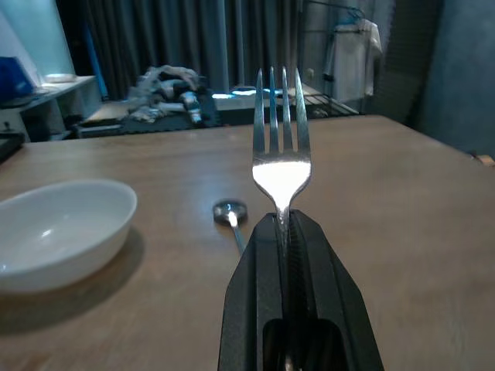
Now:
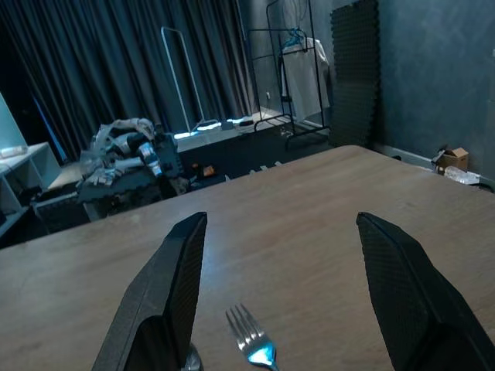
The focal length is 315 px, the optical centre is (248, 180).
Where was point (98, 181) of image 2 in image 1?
[142, 117]
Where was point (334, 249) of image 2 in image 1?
[348, 175]
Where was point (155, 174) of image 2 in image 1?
[195, 120]
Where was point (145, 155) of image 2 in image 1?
[188, 102]
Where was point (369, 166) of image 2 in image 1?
[392, 132]
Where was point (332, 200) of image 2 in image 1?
[354, 148]
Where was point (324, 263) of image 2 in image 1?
[338, 181]
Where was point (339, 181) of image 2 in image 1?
[363, 138]
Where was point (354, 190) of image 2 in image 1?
[374, 145]
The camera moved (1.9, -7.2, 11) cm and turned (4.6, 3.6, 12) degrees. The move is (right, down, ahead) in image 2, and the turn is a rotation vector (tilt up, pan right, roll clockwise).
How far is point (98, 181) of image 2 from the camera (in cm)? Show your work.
In image 1: (142, 117)
Lens distortion: small
Corrected for the turn = (142, 117) rotated by (-4.6, -3.6, -12) degrees = (112, 167)
Shift in x = 112 - 98 = 14 px
Pixels from centre = 112 - 248 = -136 px
Depth = (focal length * move right - pixels from centre * move ahead) / shift = (315 * 1.9 - (-136) * 11) / 14 = (598.5 - (-1496)) / 14 = 2094.5 / 14 = 149.6 cm
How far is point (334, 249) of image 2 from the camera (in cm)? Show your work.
In image 1: (348, 175)
Lens distortion: small
Corrected for the turn = (348, 175) rotated by (-4.6, -3.6, -12) degrees = (326, 182)
Shift in y = 182 - 249 = -67 px
Pixels from centre = 182 - 180 = 2 px
Depth = (focal length * move down - pixels from centre * move ahead) / shift = (315 * (-7.2) - 2 * 11) / (-67) = (-2268 - 22) / (-67) = -2290 / (-67) = 34.2 cm
